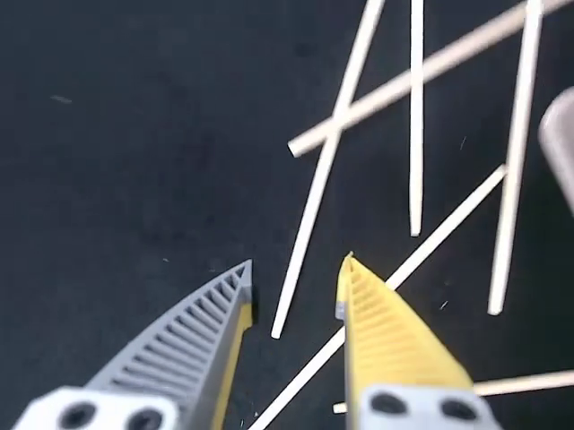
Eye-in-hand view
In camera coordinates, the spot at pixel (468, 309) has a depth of 206mm.
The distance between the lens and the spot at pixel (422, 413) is 73mm.
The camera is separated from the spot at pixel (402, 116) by 213mm.
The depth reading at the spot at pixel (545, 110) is 201mm.
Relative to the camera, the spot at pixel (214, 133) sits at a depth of 229mm.
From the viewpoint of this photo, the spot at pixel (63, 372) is 241mm away.
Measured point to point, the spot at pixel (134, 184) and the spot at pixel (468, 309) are 193mm apart.
